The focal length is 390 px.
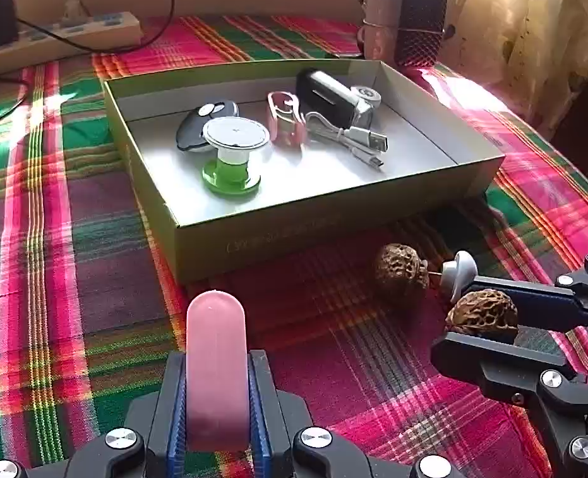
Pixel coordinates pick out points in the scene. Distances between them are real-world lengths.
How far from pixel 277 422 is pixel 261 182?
0.16 metres

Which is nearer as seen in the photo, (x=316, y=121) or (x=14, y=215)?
(x=14, y=215)

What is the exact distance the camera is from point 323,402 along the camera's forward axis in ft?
0.46

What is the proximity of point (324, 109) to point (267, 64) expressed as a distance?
2.13 inches

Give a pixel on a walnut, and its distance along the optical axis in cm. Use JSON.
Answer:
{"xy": [481, 314], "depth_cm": 13.1}

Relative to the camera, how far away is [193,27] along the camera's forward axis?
434mm

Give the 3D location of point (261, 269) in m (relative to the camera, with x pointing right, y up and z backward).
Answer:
(-0.015, -0.014, -0.177)

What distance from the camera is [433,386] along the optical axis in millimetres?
154

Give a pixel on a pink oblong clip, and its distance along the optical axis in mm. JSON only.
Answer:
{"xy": [215, 367], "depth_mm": 103}

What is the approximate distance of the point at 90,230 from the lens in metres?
0.17

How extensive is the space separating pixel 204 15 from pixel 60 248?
45.9 cm

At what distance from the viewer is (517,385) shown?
10.6cm

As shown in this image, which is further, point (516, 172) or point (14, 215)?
point (516, 172)

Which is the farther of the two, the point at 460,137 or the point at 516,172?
the point at 516,172

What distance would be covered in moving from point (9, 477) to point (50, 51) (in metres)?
0.41

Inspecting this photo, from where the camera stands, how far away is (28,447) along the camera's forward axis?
0.322ft

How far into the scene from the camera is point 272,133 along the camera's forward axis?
247 millimetres

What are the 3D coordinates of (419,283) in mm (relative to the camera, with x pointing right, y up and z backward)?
(56, -19, -164)

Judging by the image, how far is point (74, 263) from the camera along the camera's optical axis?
15.6cm
